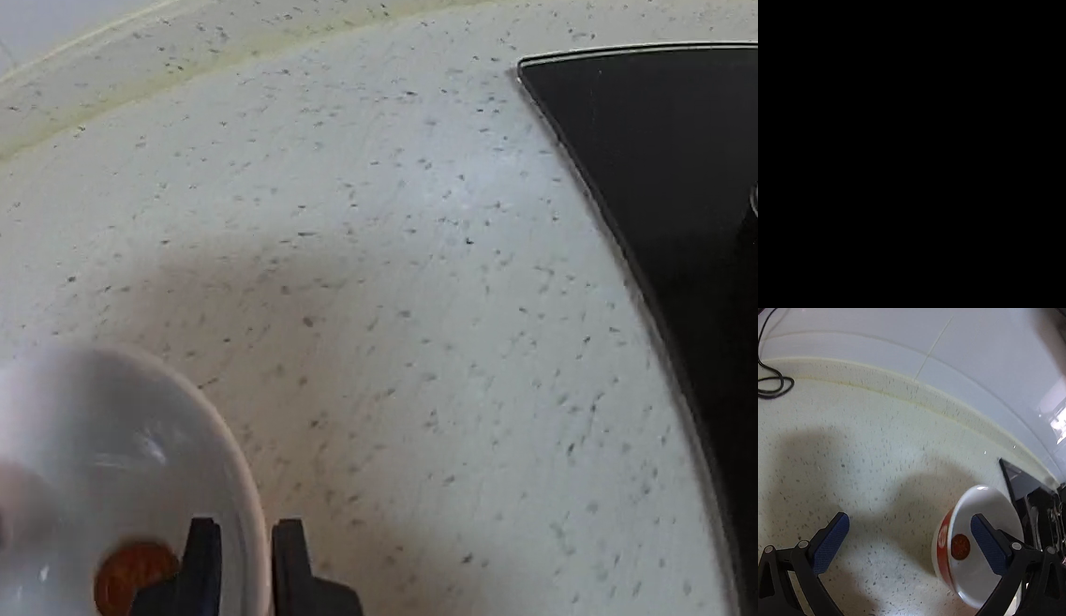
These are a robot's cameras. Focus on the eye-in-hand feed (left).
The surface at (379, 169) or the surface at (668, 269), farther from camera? the surface at (379, 169)
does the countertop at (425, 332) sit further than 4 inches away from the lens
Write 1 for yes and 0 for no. 1
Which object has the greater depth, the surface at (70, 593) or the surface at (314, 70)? the surface at (314, 70)
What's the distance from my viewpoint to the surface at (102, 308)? 7.9 inches
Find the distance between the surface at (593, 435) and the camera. 6.2 inches
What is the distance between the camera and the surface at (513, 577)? 5.5 inches
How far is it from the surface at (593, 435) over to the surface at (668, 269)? 2.5 inches
